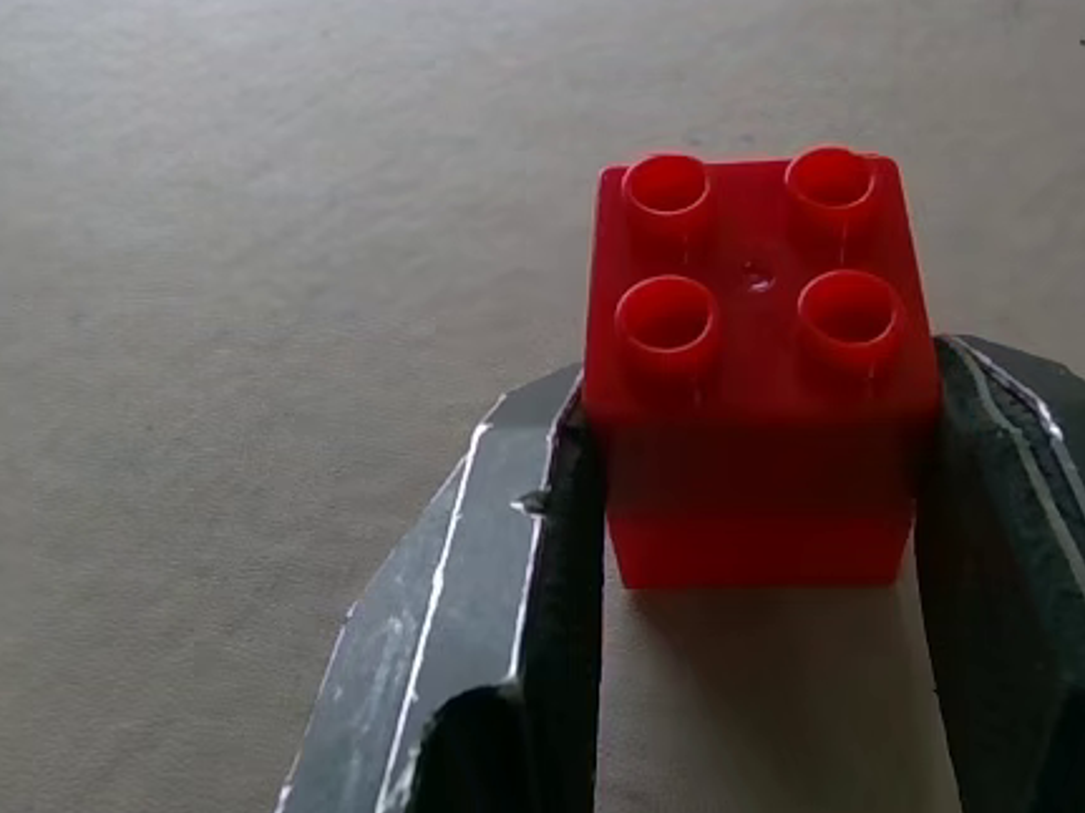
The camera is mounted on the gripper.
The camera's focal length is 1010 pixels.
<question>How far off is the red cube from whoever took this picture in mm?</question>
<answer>85</answer>
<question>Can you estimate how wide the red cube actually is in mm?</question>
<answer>29</answer>
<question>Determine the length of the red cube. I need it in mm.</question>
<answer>42</answer>
